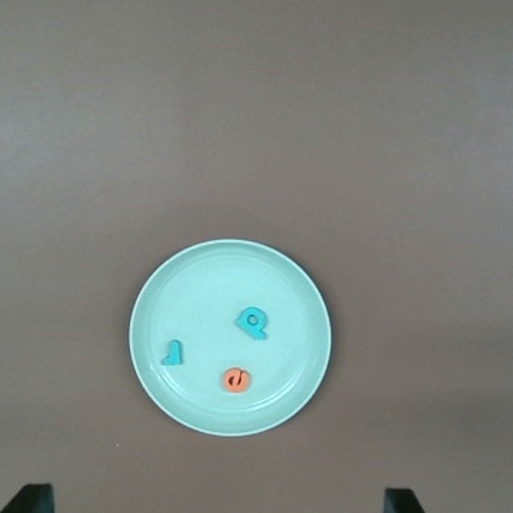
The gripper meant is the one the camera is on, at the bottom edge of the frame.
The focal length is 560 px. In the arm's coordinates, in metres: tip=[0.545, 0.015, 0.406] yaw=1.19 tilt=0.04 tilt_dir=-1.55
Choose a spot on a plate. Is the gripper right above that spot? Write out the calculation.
Plate: pixel (230, 327)
Where the gripper would land: (261, 303)
Offset right in the image ≈ -0.032 m
Offset up in the image ≈ -0.023 m
Image right, in the arm's axes = (cos(yaw), sin(yaw)) = (cos(1.19), sin(1.19)) = (0.372, 0.928)
Image up, in the arm's axes = (-sin(yaw), cos(yaw)) = (-0.928, 0.372)
Move = offset right × image right + offset up × image up = -0.032 × (0.372, 0.928) + (-0.023) × (-0.928, 0.372) = (0.009, -0.038) m
Goal = tip + move = (0.545, 0.015) + (0.009, -0.038) = (0.554, -0.023) m
Length of the move = √(0.009² + (-0.038)²) = 0.039 m
Lined up (within 0.02 m)? 0.039 ≥ 0.02, so no
